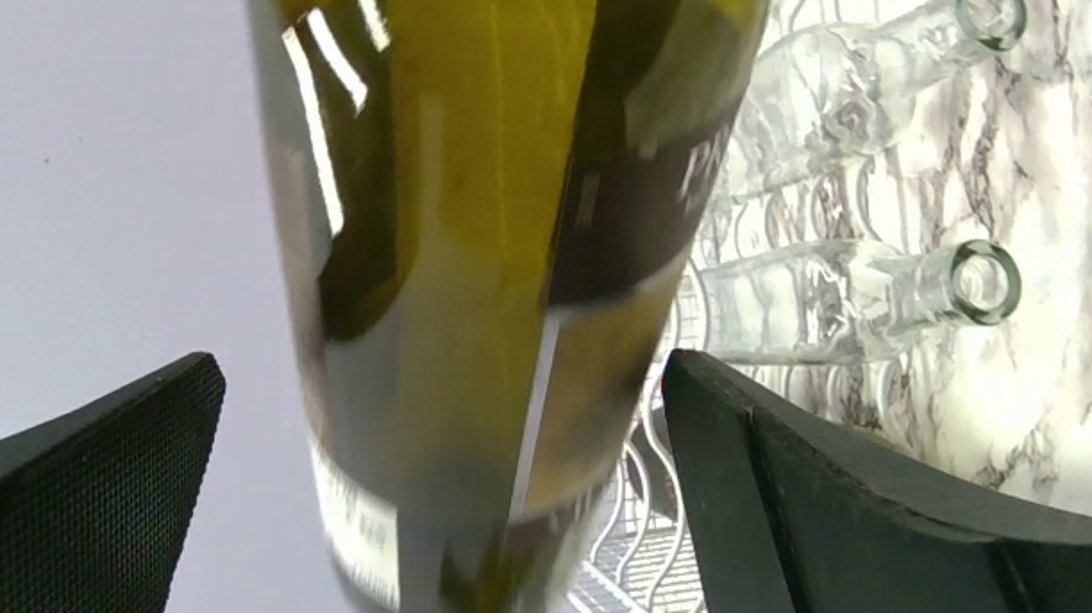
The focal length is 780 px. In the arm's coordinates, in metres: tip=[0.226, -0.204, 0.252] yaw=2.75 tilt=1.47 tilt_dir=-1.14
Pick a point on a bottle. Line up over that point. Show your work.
Bottle: pixel (831, 301)
Going straight down, the gripper lands: right of the picture
Gap right in the picture: about -0.224 m
Gap up in the picture: about -0.030 m
Picture right, in the arm's axes = (cos(yaw), sin(yaw)) = (cos(2.75), sin(2.75)) = (-0.924, 0.382)
Picture up, in the arm's axes = (-sin(yaw), cos(yaw)) = (-0.382, -0.924)
Move = gap right * picture right + gap up * picture up = -0.224 * (-0.924, 0.382) + (-0.030) * (-0.382, -0.924) = (0.218, -0.058) m
Goal = tip + move = (0.226, -0.204) + (0.218, -0.058) = (0.444, -0.262) m
Distance to move = sqrt(0.218^2 + (-0.058)^2) = 0.226 m
Lined up already (within 0.02 m)? 0.226 >= 0.02, so no
